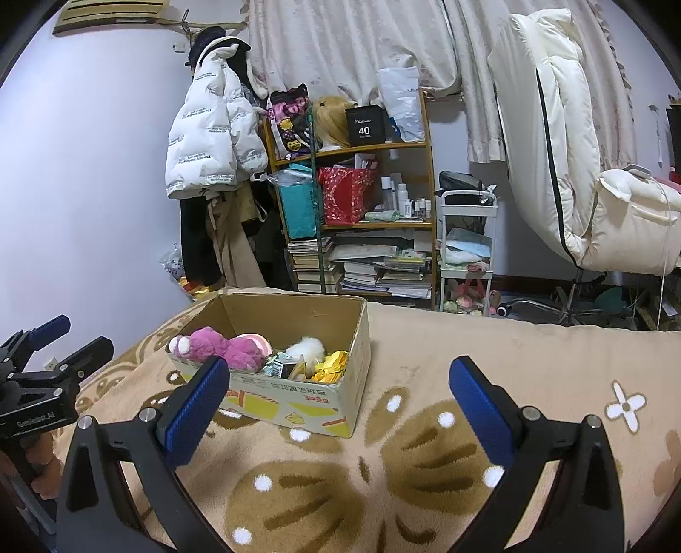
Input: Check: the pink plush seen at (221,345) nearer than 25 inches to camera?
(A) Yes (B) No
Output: A
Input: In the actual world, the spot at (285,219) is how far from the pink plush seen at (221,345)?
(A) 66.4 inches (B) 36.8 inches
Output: B
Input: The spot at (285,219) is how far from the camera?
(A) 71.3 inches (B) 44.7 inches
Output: B
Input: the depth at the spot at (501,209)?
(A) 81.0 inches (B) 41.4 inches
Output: B
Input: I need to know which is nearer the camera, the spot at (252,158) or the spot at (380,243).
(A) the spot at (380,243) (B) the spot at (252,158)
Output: B
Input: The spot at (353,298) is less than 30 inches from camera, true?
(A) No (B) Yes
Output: B
